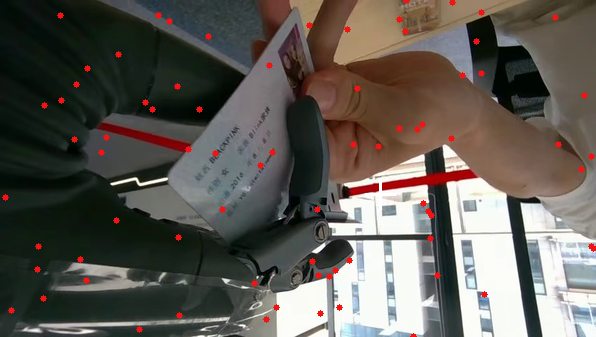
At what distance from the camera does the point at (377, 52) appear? 53.7 cm
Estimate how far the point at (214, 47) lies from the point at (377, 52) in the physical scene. 136.1 cm
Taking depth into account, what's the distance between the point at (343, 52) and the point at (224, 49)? 133.7 cm
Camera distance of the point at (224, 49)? 168.3 cm
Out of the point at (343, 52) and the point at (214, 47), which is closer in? the point at (343, 52)
